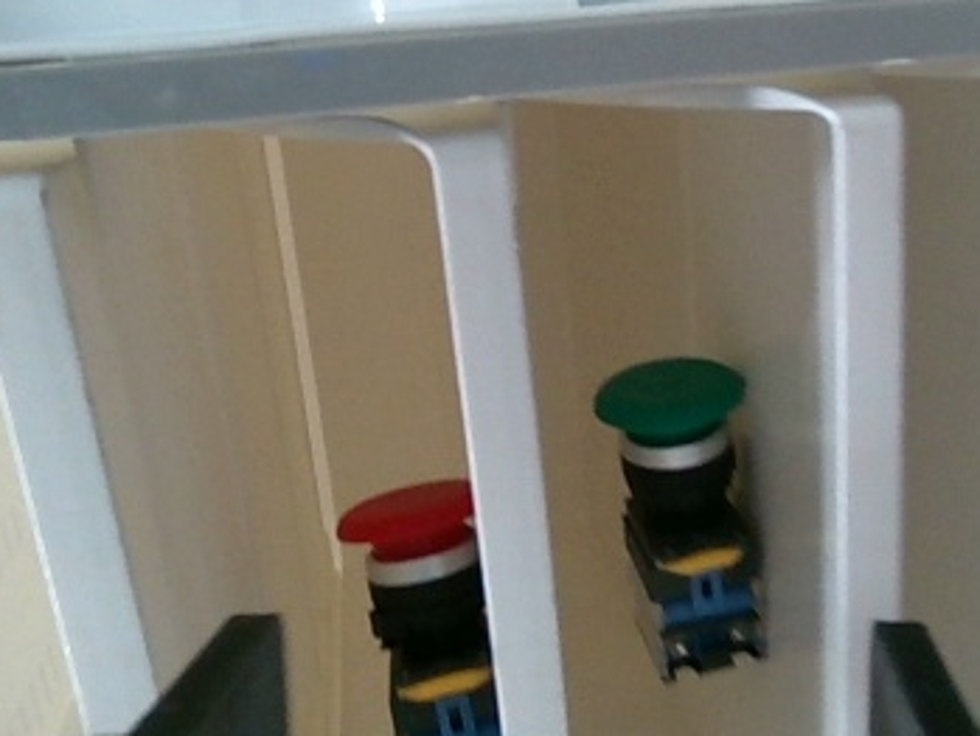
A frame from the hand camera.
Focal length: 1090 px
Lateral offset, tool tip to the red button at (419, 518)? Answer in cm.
4.3 to the left

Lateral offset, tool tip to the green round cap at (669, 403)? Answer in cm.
1.7 to the right

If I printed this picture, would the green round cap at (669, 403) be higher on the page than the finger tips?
yes

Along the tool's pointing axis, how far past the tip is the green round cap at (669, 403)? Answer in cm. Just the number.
11.3

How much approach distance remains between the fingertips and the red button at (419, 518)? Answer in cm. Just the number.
9.5

